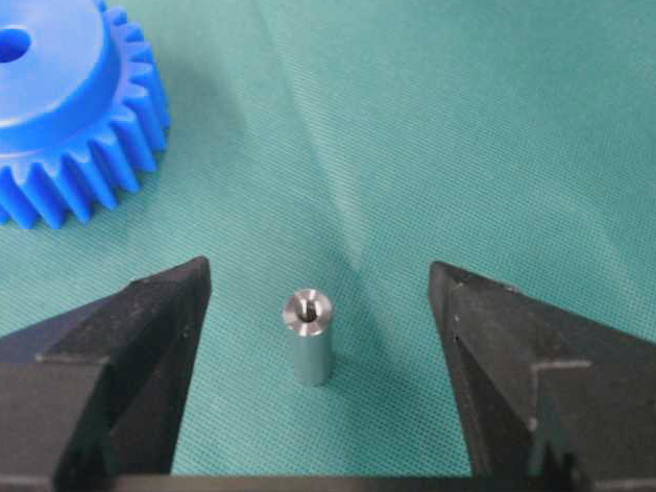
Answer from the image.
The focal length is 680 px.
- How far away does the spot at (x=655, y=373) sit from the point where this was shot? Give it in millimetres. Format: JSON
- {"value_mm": 92}
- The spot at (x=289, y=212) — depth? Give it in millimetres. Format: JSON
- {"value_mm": 226}
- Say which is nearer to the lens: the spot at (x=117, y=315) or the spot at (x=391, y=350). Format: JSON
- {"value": "spot at (x=117, y=315)"}
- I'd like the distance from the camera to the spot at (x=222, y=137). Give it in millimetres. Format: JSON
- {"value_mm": 239}
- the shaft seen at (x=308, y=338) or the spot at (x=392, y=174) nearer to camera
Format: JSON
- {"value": "shaft seen at (x=308, y=338)"}
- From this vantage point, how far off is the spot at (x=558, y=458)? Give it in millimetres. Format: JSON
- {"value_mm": 93}
